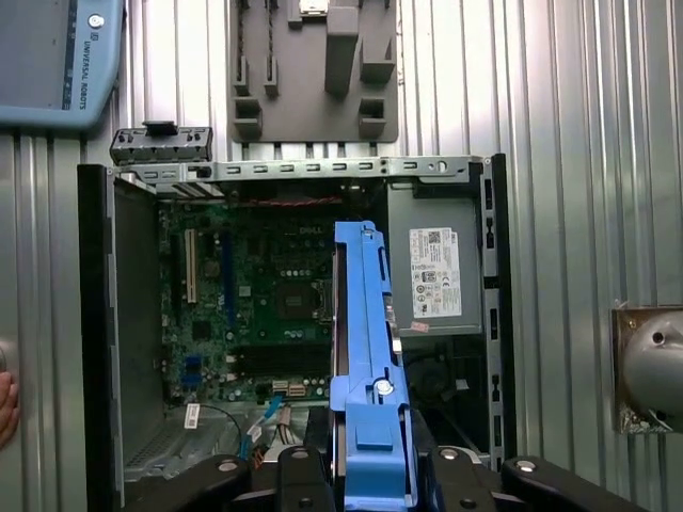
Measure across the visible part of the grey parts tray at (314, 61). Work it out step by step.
Physical size ≈ 19.4 cm
Opposite edges: (232, 70), (395, 70)
Size in the image = 395 − 232 = 163 px
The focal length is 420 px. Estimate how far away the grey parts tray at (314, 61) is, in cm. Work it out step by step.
Depth = focal length × physical size ÷ size in the image = 420 × 19.4 ÷ 163 = 50.0 cm
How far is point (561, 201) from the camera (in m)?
0.54
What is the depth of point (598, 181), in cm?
54.4
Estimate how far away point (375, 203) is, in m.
0.44
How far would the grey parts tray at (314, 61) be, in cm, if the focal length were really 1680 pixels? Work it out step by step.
Depth = focal length × physical size ÷ size in the image = 1680 × 19.4 ÷ 163 = 200.0 cm
